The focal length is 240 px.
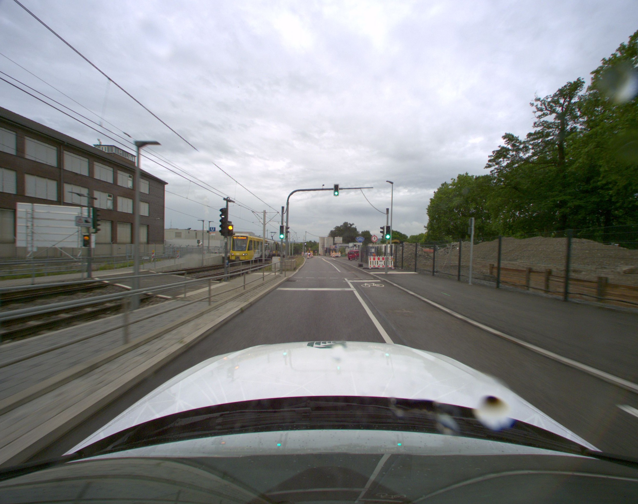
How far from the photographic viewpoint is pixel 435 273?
16057 millimetres

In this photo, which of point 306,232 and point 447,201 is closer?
point 306,232

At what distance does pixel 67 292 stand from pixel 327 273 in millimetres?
12578

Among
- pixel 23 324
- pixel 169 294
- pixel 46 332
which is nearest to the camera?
pixel 46 332

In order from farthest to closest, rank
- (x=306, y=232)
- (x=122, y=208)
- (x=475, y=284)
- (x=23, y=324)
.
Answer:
(x=306, y=232)
(x=122, y=208)
(x=475, y=284)
(x=23, y=324)

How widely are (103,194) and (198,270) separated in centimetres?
3318

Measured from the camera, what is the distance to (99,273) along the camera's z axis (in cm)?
1446

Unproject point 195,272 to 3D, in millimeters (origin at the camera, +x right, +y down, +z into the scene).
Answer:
(-9690, 1645, 18079)

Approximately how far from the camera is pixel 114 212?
40094 millimetres

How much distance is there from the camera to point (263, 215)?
34.4 m

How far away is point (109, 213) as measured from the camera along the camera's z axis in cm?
3914

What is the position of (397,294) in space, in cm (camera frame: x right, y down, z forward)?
(251, 150, 815)

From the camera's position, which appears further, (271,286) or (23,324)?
(271,286)

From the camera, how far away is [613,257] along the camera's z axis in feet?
63.3

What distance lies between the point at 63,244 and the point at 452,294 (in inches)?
994

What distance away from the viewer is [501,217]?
47965mm

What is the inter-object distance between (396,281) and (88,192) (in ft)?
154

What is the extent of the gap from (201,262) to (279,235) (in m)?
13.1

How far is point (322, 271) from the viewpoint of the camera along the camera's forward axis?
1785cm

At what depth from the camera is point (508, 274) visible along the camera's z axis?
545 inches

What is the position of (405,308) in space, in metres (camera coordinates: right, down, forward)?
(2.14, 1.50, 6.22)

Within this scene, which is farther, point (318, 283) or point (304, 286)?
point (318, 283)

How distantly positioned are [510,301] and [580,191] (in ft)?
114
